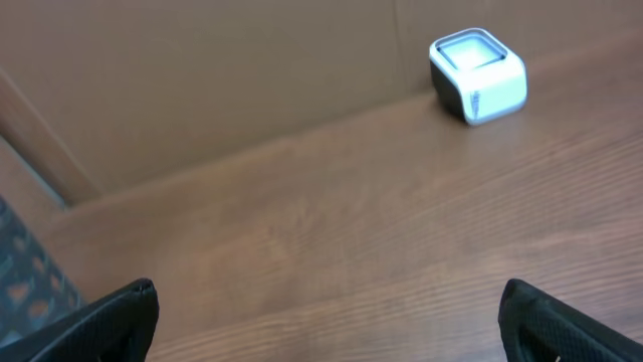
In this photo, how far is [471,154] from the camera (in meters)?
0.39

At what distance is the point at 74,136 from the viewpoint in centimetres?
60.8

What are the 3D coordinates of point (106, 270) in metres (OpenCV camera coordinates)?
(-0.283, 0.116, 0.424)

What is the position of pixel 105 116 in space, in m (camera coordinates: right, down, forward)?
(-0.394, -0.120, 0.589)

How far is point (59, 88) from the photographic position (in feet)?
1.84

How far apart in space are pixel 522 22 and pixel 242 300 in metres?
0.60

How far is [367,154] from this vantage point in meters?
0.46

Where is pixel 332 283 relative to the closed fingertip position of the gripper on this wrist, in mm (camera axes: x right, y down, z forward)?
(9, 58, 202)

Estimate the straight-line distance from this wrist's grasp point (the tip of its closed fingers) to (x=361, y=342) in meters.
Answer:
0.17

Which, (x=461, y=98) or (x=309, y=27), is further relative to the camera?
(x=309, y=27)

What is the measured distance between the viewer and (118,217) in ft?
1.79

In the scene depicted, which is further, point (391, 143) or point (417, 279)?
point (391, 143)

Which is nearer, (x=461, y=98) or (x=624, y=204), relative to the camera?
(x=624, y=204)

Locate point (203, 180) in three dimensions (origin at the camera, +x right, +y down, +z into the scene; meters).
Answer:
(-0.204, -0.003, 0.559)

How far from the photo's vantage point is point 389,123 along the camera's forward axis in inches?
20.55

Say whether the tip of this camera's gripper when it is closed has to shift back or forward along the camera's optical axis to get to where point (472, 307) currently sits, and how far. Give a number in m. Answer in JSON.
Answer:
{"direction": "forward", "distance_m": 0.145}

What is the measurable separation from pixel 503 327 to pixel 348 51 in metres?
0.53

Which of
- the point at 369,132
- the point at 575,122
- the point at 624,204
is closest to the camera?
the point at 624,204

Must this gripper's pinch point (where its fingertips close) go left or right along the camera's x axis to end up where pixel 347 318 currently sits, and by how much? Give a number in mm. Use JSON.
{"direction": "right", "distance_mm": 21}

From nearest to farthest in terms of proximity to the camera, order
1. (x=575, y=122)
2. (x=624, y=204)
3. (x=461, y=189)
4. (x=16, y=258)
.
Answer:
1. (x=16, y=258)
2. (x=624, y=204)
3. (x=461, y=189)
4. (x=575, y=122)

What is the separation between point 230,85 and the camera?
569 millimetres

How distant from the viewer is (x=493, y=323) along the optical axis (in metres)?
0.09

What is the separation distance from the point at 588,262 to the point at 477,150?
0.600 ft

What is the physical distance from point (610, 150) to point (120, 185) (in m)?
0.79

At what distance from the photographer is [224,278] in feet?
1.13

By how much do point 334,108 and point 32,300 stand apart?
485mm

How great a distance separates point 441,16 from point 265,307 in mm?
507
